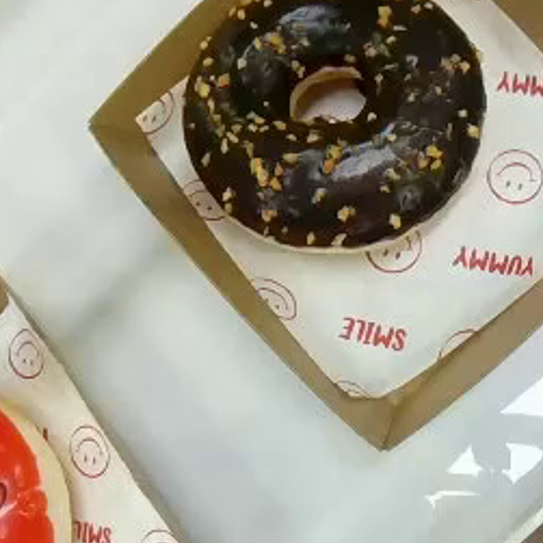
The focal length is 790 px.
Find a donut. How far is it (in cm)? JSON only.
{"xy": [325, 182], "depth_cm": 21.7}
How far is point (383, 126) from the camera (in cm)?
21.9
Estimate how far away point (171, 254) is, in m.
0.264
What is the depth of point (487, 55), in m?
0.247
